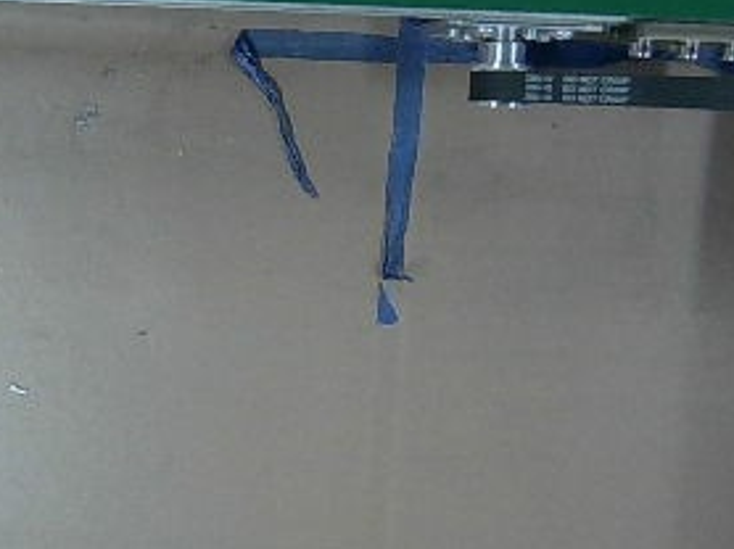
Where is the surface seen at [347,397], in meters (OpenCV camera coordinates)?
(-0.008, 0.047, 0.470)

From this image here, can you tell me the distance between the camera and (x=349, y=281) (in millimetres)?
464

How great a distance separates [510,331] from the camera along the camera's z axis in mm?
473

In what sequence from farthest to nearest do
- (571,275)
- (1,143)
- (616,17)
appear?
(571,275)
(1,143)
(616,17)

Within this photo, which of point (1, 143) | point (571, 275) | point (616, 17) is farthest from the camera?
point (571, 275)

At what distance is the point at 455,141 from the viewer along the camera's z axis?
461 millimetres

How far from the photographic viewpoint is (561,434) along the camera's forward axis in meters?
0.481

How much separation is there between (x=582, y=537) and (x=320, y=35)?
216mm

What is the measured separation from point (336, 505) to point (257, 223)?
0.373 ft

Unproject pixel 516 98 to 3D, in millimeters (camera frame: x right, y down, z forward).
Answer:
(48, -57, 414)

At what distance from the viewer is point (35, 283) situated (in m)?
0.451

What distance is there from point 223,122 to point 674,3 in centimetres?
15.9

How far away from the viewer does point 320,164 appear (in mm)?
457

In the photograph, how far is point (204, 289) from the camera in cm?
45.8

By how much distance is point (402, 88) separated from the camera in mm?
457

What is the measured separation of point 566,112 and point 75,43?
181 millimetres

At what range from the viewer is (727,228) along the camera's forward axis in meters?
0.477

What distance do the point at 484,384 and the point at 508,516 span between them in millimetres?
53

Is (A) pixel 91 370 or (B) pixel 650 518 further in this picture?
(B) pixel 650 518

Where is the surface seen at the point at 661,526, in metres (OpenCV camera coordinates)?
(0.112, 0.097, 0.490)

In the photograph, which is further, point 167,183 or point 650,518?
point 650,518

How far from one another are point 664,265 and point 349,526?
0.504 ft
